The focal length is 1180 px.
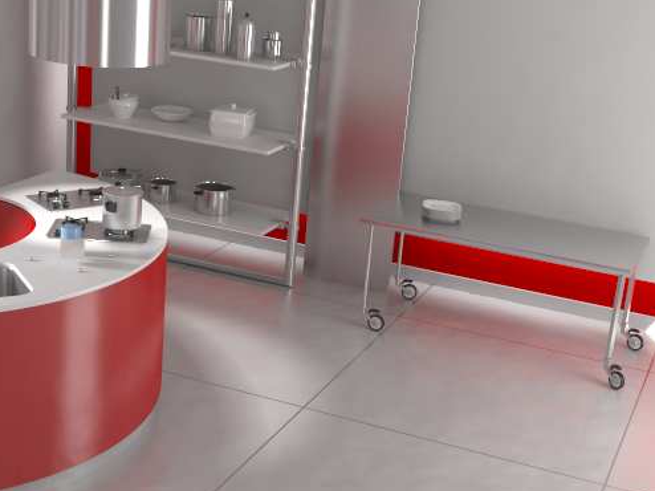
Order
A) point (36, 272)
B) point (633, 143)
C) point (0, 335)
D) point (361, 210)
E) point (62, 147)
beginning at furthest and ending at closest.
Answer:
point (62, 147)
point (361, 210)
point (633, 143)
point (36, 272)
point (0, 335)

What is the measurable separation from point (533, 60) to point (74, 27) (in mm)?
2936

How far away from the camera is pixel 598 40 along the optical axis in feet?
22.2

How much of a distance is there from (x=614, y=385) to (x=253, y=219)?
2.47 metres

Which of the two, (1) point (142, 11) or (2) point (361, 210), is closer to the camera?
(1) point (142, 11)

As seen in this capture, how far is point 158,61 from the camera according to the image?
17.5 ft

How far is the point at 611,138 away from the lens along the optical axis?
22.5 ft

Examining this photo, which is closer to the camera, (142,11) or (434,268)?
(142,11)

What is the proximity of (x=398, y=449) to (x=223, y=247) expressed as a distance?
3.02 meters

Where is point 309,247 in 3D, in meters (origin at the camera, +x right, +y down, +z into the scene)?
(-0.12, 0.01, 7.71)

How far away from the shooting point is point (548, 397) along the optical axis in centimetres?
625

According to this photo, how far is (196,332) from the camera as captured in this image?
6.69 meters

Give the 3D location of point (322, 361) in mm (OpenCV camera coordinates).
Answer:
(-26, 637, 6446)

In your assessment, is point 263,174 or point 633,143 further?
point 263,174

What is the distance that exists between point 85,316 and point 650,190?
360 centimetres

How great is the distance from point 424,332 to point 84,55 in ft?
9.25

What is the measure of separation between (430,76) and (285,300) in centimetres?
164

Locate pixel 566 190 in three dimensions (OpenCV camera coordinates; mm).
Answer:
(1427, -327, 7040)

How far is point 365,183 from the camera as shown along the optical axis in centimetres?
744

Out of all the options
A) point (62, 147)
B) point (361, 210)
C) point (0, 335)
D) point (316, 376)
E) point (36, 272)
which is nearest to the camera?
point (0, 335)

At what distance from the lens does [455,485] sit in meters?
5.25

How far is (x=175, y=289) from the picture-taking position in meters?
7.32

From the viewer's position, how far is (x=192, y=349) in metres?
6.44
